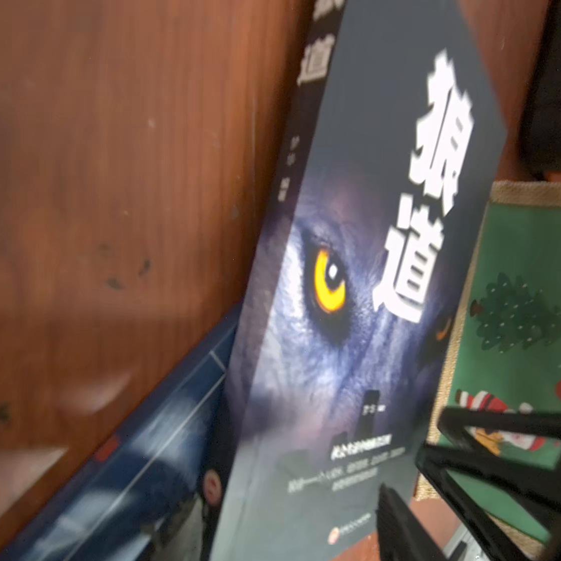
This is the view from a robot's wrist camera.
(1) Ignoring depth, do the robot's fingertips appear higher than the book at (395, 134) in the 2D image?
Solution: no
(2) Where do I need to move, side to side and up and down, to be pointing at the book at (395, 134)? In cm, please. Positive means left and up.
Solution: [-3.5, 8.5]
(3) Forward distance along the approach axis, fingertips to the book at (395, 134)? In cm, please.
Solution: 6.6
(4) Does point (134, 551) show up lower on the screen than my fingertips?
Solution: yes
